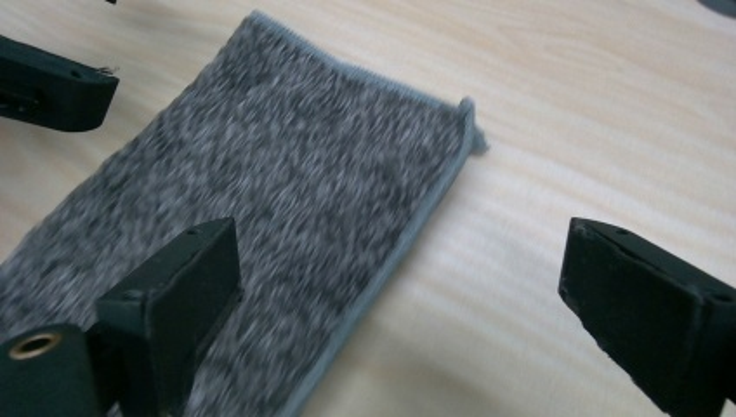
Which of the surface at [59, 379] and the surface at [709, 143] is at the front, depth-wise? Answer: surface at [59, 379]
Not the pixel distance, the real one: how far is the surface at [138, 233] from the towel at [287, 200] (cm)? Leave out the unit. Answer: 6.0
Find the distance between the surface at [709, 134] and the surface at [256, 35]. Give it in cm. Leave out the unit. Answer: 21.4
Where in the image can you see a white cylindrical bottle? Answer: No white cylindrical bottle in this image
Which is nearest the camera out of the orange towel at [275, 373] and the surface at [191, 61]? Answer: No orange towel in view
